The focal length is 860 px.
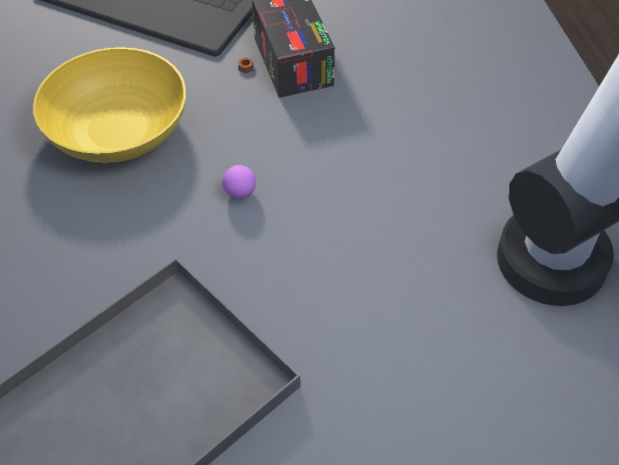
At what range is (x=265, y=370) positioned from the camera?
2.905 ft

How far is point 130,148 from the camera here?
3.296 ft

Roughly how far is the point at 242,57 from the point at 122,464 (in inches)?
23.30

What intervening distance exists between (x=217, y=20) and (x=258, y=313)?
1.589ft

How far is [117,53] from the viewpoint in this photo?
111.6cm

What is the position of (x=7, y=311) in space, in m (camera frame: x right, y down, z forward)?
(-0.328, 0.086, 0.933)

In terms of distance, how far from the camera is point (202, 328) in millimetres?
916

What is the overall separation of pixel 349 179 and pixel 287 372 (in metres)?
0.278

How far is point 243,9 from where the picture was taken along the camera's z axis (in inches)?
48.35

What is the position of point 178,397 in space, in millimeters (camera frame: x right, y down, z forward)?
(-132, 166, 867)

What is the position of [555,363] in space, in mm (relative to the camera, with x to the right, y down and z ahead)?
(253, 135, 895)

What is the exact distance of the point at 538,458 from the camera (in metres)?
0.832

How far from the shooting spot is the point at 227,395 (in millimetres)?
868

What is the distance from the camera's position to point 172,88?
110.2 centimetres

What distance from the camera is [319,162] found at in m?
1.065
